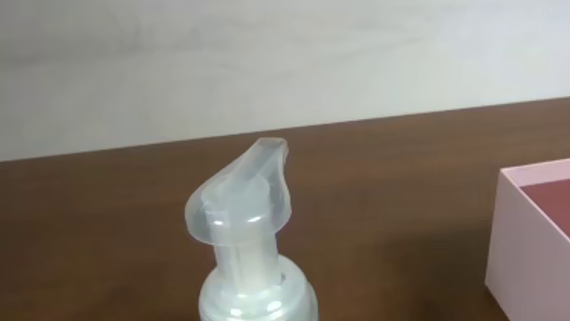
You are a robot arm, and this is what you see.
What's the camera depth reading for the spot at pixel [376, 80]? Answer: It's about 61.3 cm away.
How far does the spot at pixel [80, 317] lie from the point of view of this shot? Answer: Close to 36.5 cm.
Can you tell me whether the spot at pixel [529, 12] or the spot at pixel [365, 199] is closer to the camera? Answer: It looks like the spot at pixel [365, 199] is nearer.
what's the gap in depth from the spot at pixel [402, 278] to the spot at pixel [555, 115] Answer: My estimate is 22.2 cm.
